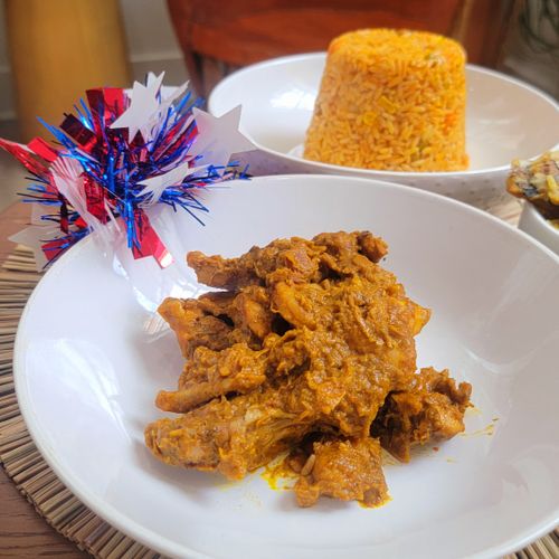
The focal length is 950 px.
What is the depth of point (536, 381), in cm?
52.5
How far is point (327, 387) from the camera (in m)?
0.470
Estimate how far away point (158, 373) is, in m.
0.544
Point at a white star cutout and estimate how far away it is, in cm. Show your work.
Location: (140, 106)
Endpoints: (129, 140), (162, 72)
Span in the image = sqrt((162 - 129)^2 + (140 - 72)^2) = 76 px
True span ≈ 4.5 cm
Depth = focal length * true span / span in the image = 950 * 4.5 / 76 = 56.2 cm
